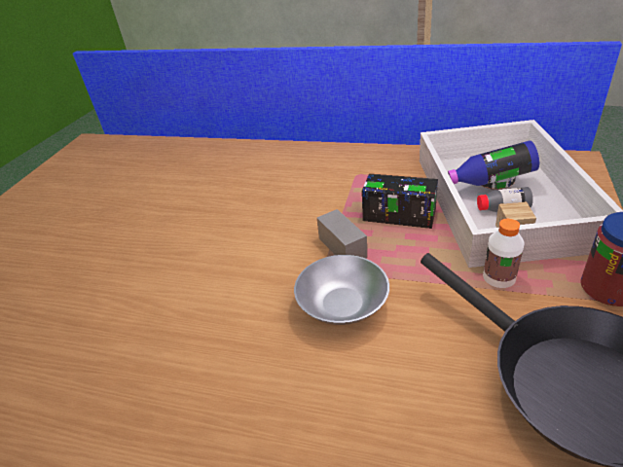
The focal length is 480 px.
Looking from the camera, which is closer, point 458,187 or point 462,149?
point 458,187

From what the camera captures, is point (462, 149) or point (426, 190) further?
point (462, 149)

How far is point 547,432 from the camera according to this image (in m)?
0.601

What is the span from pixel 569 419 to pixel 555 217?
1.446 ft

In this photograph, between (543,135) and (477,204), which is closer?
(477,204)

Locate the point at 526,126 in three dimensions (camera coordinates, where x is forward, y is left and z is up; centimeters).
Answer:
(109.5, -49.0, 24.3)

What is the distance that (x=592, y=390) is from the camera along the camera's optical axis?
2.097 ft

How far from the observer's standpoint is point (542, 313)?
2.305ft

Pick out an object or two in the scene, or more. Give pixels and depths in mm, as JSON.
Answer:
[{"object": "block", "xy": [342, 234], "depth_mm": 873}, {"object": "bottle", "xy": [503, 255], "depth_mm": 762}, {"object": "box", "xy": [399, 200], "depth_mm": 926}]

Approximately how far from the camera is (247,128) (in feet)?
4.700

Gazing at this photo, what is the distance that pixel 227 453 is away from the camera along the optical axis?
0.624 m

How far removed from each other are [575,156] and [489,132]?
0.675ft

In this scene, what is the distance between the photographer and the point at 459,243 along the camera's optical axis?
0.886 m

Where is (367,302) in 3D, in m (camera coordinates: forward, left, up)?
(0.803, -0.094, -0.115)

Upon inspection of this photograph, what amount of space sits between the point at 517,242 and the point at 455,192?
18.4 centimetres

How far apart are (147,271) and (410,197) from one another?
1.723ft

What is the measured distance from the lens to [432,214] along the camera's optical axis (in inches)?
36.31

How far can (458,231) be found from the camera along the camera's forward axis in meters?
0.890
